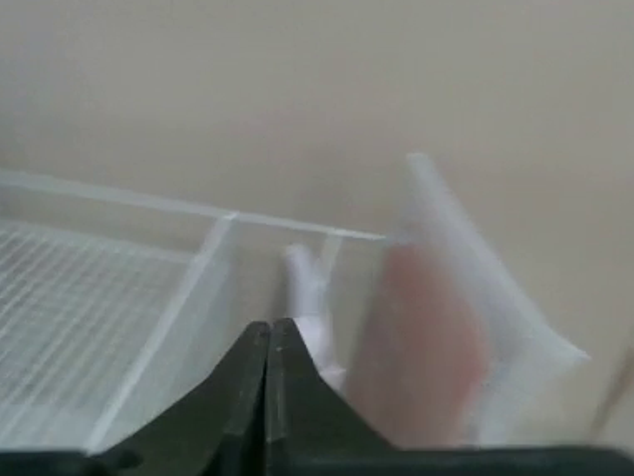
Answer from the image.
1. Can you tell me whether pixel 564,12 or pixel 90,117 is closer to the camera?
pixel 564,12
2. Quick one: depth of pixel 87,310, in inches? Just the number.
23.8
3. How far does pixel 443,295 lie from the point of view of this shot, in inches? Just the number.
14.8
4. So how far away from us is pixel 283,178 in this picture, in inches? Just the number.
21.6
